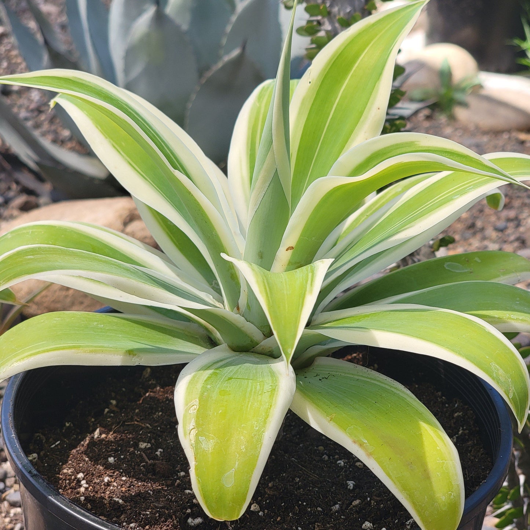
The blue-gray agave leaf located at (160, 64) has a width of 8.1 cm.
